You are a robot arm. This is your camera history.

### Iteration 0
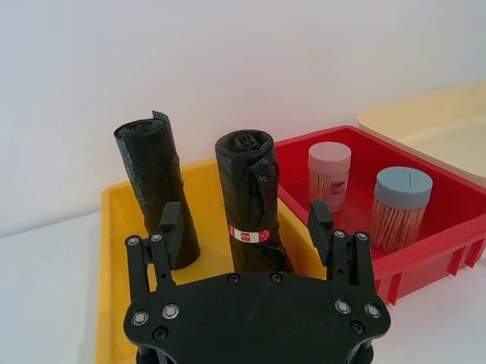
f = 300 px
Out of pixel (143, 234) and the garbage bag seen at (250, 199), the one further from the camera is pixel (143, 234).
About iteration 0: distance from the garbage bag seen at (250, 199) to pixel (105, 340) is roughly 0.13 m

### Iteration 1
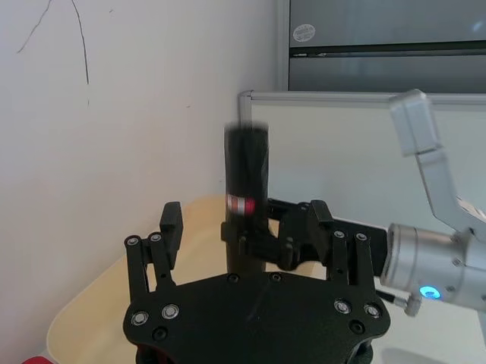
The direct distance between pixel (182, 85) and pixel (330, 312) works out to 0.55 m.
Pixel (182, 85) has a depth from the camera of 0.58 m.

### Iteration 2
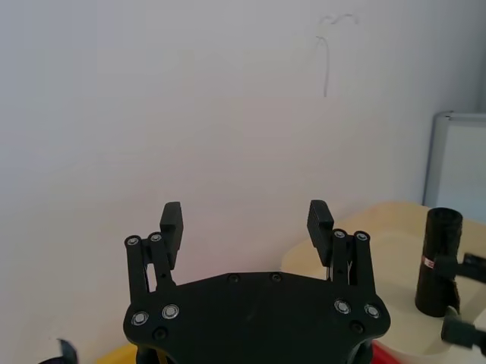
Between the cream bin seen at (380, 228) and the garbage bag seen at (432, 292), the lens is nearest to the garbage bag.
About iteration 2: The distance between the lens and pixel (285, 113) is 0.51 m.
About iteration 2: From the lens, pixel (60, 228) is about 0.36 m away.

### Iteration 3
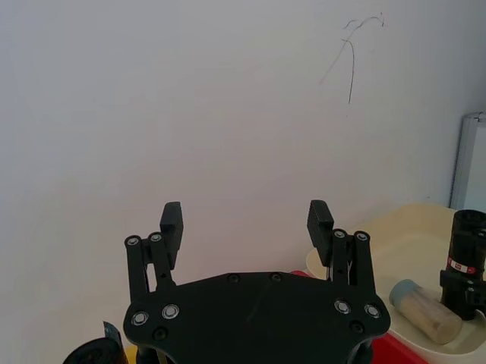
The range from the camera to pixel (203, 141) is 0.43 m.
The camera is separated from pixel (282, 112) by 0.49 m.
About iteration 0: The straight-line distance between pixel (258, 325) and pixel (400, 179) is 0.25 m.
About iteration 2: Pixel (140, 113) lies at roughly 0.38 m from the camera.
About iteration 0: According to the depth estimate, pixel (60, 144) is 0.40 m from the camera.
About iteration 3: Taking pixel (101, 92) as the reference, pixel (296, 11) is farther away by 0.11 m.
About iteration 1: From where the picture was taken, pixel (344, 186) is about 0.79 m away.
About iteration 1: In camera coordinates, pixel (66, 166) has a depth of 0.39 m.
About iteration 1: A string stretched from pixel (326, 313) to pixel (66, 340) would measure 0.34 m.
